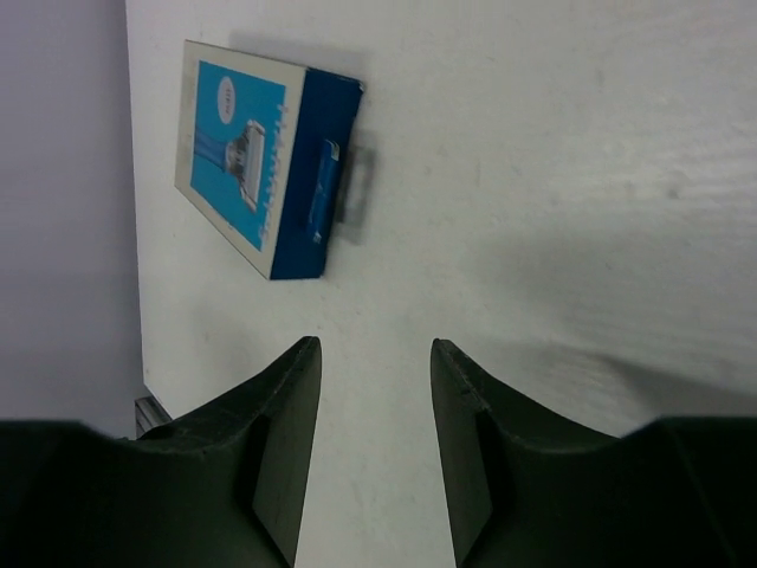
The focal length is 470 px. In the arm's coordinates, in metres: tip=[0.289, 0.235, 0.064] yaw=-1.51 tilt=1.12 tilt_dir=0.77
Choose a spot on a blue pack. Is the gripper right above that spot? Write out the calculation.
Blue pack: pixel (264, 123)
Going straight down, the gripper lands at: (488, 320)
Gap right in the picture ≈ -0.127 m
Gap up in the picture ≈ 0.092 m
Picture right, in the arm's axes = (cos(yaw), sin(yaw)) = (cos(-1.51), sin(-1.51)) = (0.061, -0.998)
Picture up, in the arm's axes = (-sin(yaw), cos(yaw)) = (0.998, 0.061)
Move = gap right · picture right + gap up · picture up = -0.127 · (0.061, -0.998) + 0.092 · (0.998, 0.061) = (0.084, 0.132) m
Target = tip + move = (0.289, 0.235) + (0.084, 0.132) = (0.373, 0.367) m
Distance to move = √(0.084² + 0.132²) = 0.156 m
Lined up (within 0.02 m)? 0.156 ≥ 0.02, so no
